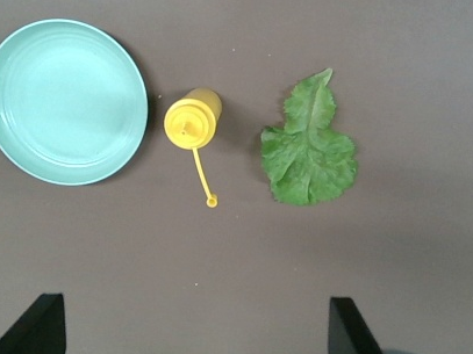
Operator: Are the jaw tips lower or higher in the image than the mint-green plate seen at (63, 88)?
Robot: Lower.
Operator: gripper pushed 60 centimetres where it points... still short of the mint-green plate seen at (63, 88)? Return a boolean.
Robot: False
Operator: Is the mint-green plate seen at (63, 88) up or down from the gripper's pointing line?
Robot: Up.
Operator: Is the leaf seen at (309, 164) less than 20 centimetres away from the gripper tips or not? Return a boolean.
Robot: False
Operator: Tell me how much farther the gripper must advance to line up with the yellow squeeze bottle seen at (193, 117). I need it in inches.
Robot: 9.7 inches.
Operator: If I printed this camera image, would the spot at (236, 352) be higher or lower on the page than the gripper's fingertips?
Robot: Lower.
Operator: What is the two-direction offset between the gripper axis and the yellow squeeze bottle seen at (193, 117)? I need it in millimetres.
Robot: Left 20 millimetres, up 55 millimetres.
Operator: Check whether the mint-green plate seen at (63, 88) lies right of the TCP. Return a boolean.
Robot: False
